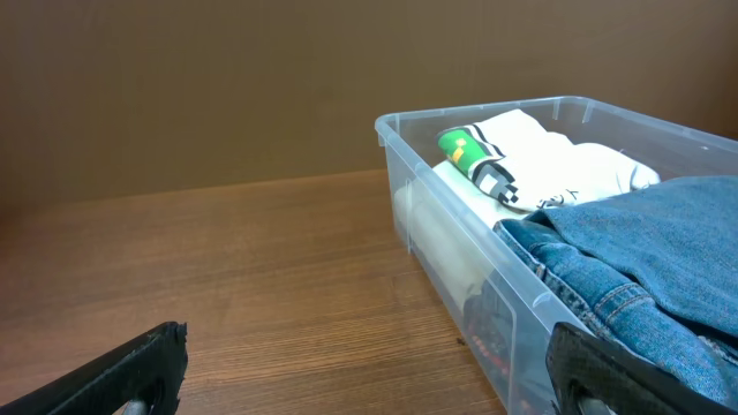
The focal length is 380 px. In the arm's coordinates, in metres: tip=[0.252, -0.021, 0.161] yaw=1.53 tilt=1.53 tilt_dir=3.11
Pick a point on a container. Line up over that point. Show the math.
Container: pixel (521, 327)
Going straight down, the gripper lands: below the picture
Gap right in the picture: about 0.073 m
Gap up in the picture: about 0.068 m
Picture right, in the arm's axes = (cos(yaw), sin(yaw)) = (cos(1.53), sin(1.53)) = (0.041, 0.999)
Picture up, in the arm's axes = (-sin(yaw), cos(yaw)) = (-0.999, 0.041)
Move = gap right * picture right + gap up * picture up = 0.073 * (0.041, 0.999) + 0.068 * (-0.999, 0.041) = (-0.065, 0.076) m
Goal = tip + move = (0.252, -0.021) + (-0.065, 0.076) = (0.187, 0.055) m
Distance to move = sqrt((-0.065)^2 + 0.076^2) = 0.100 m
Lined up before moving (within 0.02 m)? 0.100 >= 0.02, so no
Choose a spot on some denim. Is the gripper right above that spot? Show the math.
Denim: pixel (629, 257)
Going straight down, the gripper lands: below the picture
Gap right in the picture: about 0.144 m
Gap up in the picture: about 0.104 m
Picture right, in the arm's axes = (cos(yaw), sin(yaw)) = (cos(1.53), sin(1.53)) = (0.041, 0.999)
Picture up, in the arm's axes = (-sin(yaw), cos(yaw)) = (-0.999, 0.041)
Move = gap right * picture right + gap up * picture up = 0.144 * (0.041, 0.999) + 0.104 * (-0.999, 0.041) = (-0.098, 0.148) m
Goal = tip + move = (0.252, -0.021) + (-0.098, 0.148) = (0.154, 0.127) m
Distance to move = sqrt((-0.098)^2 + 0.148^2) = 0.178 m
Lined up (within 0.02 m)? 0.178 >= 0.02, so no
